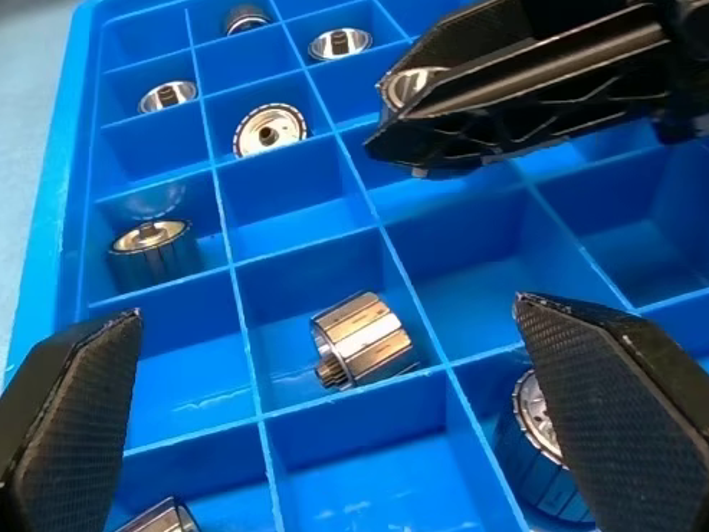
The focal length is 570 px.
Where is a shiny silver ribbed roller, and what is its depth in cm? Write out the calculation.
Pixel: (160, 252)
Edges: (109, 265), (196, 240)
Size in the image = √((196 − 109)² + (265 − 240)²) = 91 px
Physical size ≈ 3.4 cm
Distance from the camera = focal length × physical size / size in the image = 570 × 3.4 / 91 = 21.3 cm
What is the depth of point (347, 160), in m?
0.219
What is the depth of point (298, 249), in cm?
18.9
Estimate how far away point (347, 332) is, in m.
0.165
